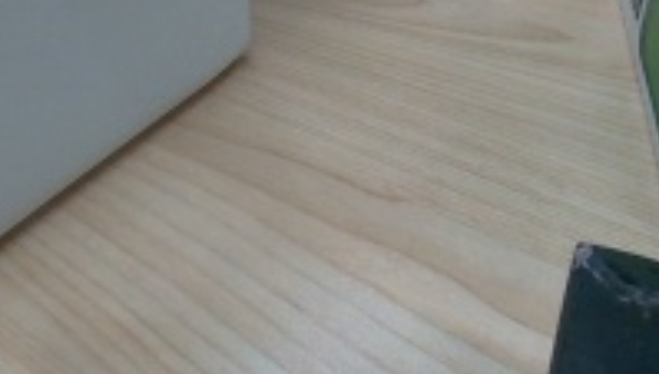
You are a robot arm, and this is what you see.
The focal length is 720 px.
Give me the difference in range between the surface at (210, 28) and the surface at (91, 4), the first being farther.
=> 4 cm
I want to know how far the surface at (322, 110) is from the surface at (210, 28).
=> 4 cm
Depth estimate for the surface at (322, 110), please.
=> 22 cm
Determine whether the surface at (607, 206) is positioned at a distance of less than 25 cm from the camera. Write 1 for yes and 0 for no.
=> 1
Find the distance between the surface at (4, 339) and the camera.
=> 15 cm
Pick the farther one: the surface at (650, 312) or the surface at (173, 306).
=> the surface at (173, 306)
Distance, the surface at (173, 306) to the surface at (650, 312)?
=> 11 cm
